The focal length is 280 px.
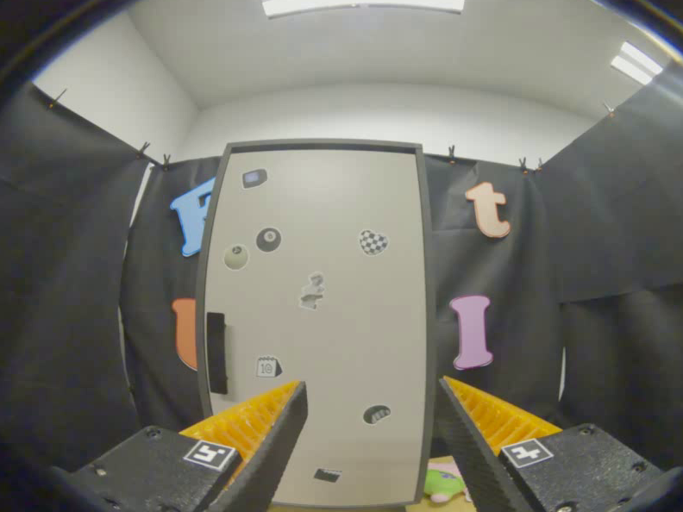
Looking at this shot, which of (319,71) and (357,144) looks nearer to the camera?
(357,144)

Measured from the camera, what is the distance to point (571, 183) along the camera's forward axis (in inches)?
27.75

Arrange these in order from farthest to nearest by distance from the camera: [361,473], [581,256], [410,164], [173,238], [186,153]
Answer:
[186,153], [173,238], [581,256], [410,164], [361,473]

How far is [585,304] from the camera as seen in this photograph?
65.6 centimetres

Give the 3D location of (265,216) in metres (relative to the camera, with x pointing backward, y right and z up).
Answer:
(-0.460, -0.131, 0.078)

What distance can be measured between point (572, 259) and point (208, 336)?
1093 mm

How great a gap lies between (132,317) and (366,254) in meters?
1.242

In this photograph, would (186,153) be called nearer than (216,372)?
No

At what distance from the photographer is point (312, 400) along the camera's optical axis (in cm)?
37.0

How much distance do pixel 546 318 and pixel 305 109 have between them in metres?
1.937

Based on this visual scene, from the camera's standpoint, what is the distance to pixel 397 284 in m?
0.428

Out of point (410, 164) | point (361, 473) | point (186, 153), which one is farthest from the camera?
point (186, 153)

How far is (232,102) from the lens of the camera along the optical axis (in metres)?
1.747

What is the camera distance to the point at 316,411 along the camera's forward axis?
1.193ft

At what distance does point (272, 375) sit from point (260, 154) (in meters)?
0.455

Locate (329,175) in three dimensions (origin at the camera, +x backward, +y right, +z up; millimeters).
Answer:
(-483, -23, 167)

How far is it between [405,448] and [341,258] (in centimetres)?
38.2

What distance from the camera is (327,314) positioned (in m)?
0.414

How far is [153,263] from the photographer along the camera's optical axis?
109.3 centimetres

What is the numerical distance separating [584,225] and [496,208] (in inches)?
16.44

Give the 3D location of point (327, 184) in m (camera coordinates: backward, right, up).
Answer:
(-0.478, -0.027, 0.146)

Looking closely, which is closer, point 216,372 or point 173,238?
point 216,372

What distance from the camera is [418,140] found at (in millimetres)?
1456
